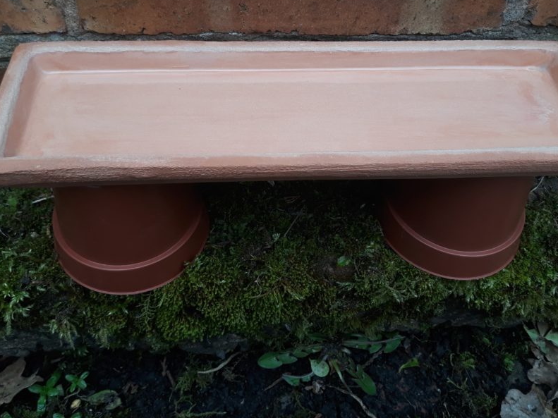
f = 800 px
Given the brown plastic plant pot @ <128, 235> and the small green plant @ <332, 359>, the farther one from the lens is the small green plant.
The shallow rectangular terracotta tray appears at a camera distance of 338 millimetres.
Between the small green plant @ <332, 359> and the shallow rectangular terracotta tray @ <291, 112>, the distance is 131 millimetres.
